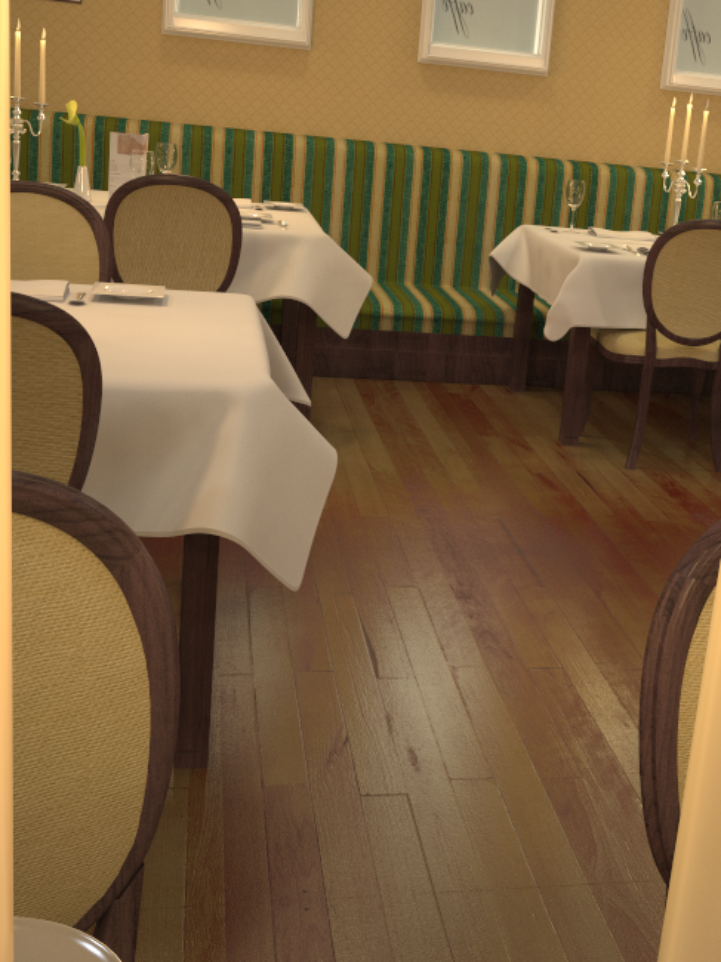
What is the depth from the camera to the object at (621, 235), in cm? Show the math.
Edges: (584, 231), (657, 238)
Physical size across the view: about 32.0 cm
Size in the image = sqrt((657 - 584)^2 + (238 - 231)^2) = 73 px
Focal length: about 1310 px
Distance = focal length * physical size / size in the image = 1310 * 32.0 / 73 = 574.2 cm
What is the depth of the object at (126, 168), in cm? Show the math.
Edges: (115, 132), (112, 196)
Physical size across the view: about 24.3 cm
Size in the image = sqrt((115 - 112)^2 + (196 - 132)^2) = 64 px
Distance = focal length * physical size / size in the image = 1310 * 24.3 / 64 = 497.4 cm
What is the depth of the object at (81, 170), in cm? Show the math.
Edges: (70, 100), (85, 199)
Physical size across the view: about 37.7 cm
Size in the image = sqrt((85 - 70)^2 + (199 - 100)^2) = 100 px
Distance = focal length * physical size / size in the image = 1310 * 37.7 / 100 = 493.9 cm
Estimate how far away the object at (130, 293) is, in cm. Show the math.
Edges: (92, 291), (167, 295)
Physical size across the view: about 17.2 cm
Size in the image = sqrt((167 - 92)^2 + (295 - 291)^2) = 75 px
Distance = focal length * physical size / size in the image = 1310 * 17.2 / 75 = 300.4 cm
